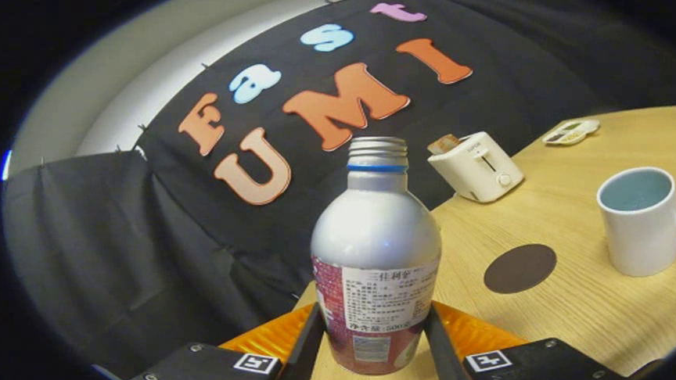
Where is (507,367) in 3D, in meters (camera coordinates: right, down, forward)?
(0.053, 0.064, 0.048)

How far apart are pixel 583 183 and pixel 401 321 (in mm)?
366

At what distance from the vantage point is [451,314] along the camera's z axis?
0.105 m

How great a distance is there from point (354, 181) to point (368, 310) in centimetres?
6.4

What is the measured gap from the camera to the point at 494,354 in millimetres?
58

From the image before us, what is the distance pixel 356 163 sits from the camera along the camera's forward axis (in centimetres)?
10.6

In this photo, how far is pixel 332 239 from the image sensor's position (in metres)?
0.101

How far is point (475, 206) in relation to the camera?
0.466 metres

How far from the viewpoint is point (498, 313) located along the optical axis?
0.572 ft

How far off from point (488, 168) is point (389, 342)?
414 millimetres

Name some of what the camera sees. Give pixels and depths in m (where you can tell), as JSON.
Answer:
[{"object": "white toaster", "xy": [479, 166]}, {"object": "bottle", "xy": [375, 252], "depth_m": 0.093}, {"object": "wooden table", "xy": [586, 300]}, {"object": "round dark brown coaster", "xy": [519, 268]}, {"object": "white cup", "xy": [641, 222]}]

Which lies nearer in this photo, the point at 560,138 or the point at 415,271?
the point at 415,271

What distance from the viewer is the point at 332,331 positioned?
11.3 centimetres

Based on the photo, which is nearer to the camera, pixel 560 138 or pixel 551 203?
pixel 551 203

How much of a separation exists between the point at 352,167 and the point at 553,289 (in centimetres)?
21.3

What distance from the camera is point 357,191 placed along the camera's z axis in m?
0.108

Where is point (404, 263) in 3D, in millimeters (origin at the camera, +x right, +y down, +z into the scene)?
(25, 33, 93)

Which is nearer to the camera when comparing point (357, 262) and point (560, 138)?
point (357, 262)
